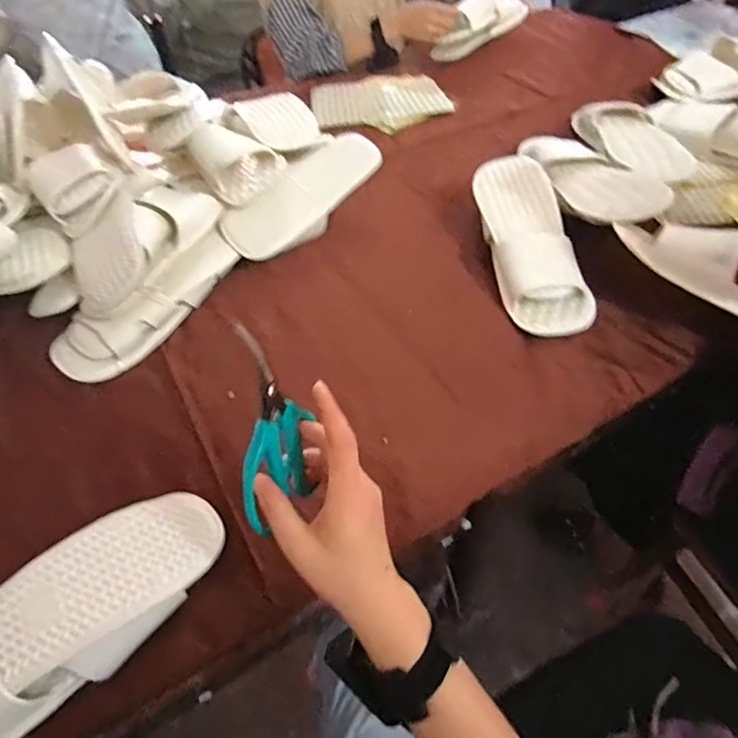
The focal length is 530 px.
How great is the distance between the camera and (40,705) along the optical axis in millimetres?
416

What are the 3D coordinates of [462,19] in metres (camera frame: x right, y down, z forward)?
(0.195, -0.726, 1.071)

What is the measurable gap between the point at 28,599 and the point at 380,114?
959mm

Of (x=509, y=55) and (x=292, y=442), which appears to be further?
(x=509, y=55)

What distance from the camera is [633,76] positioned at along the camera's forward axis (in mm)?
1065

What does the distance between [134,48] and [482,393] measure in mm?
2398

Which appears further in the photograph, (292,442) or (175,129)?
(175,129)

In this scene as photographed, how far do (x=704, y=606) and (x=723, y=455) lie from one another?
34.1 centimetres

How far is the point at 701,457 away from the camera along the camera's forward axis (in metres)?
0.813

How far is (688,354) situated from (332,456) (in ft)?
1.591

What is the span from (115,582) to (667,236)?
2.228 ft

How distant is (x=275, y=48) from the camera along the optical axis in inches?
47.17

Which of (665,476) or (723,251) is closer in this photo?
(723,251)

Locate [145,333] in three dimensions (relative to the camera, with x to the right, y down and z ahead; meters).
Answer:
(-0.281, -0.045, 0.662)

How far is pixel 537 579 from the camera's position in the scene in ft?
3.926

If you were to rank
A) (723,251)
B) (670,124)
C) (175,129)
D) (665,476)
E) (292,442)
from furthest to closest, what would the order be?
(665,476)
(670,124)
(175,129)
(723,251)
(292,442)

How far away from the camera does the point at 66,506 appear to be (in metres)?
0.552

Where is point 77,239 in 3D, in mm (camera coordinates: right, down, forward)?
(-370, -164, 663)

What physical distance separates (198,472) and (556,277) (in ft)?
1.634

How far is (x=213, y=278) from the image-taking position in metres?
0.713

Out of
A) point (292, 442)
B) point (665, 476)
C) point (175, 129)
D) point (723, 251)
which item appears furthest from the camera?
point (665, 476)

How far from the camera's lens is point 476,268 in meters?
0.742

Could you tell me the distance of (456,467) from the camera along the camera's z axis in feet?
1.797
